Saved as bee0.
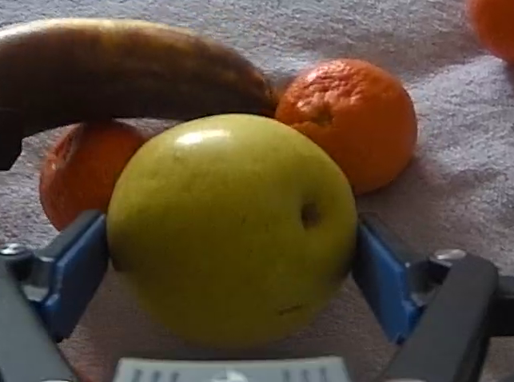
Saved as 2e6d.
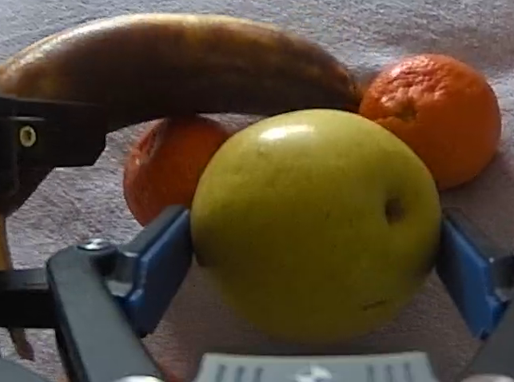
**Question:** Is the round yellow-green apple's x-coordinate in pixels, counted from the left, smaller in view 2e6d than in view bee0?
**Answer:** no

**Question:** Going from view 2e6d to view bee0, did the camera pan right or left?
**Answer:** right

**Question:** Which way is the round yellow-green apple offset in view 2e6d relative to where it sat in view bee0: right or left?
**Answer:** right

